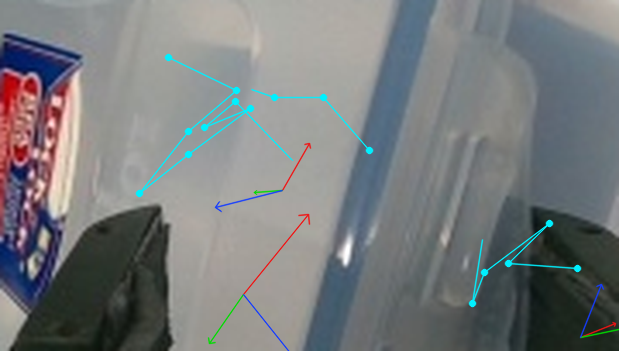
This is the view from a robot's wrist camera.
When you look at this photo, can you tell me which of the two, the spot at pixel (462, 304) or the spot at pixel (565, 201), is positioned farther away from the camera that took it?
the spot at pixel (565, 201)
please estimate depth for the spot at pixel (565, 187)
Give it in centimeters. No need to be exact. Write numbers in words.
twelve centimetres
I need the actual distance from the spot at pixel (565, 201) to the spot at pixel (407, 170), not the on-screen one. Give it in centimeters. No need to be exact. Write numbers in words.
five centimetres
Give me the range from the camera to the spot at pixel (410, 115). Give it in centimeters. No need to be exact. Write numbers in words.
eight centimetres
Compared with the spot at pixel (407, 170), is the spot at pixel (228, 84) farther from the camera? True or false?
true
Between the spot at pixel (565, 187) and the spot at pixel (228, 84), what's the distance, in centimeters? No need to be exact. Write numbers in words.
five centimetres
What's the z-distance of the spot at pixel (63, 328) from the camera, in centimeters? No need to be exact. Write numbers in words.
seven centimetres
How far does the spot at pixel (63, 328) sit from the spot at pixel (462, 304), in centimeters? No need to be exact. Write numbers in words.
five centimetres
